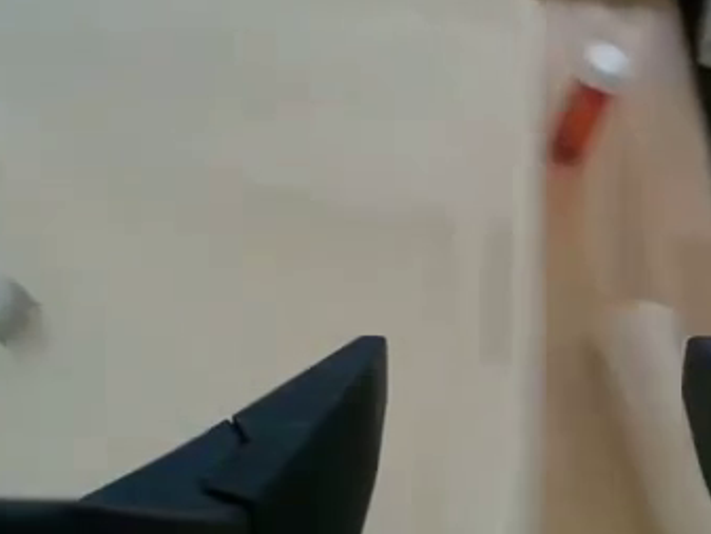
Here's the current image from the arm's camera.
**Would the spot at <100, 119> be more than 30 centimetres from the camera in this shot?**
yes

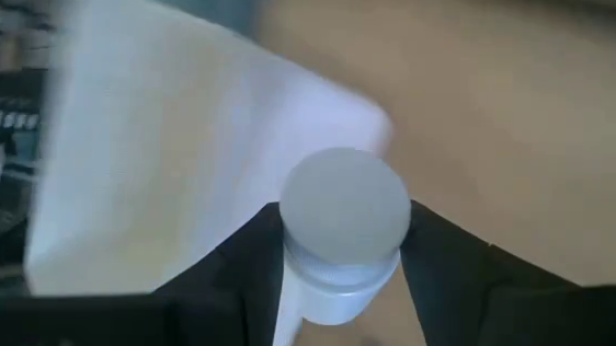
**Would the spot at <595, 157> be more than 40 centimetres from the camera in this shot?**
no

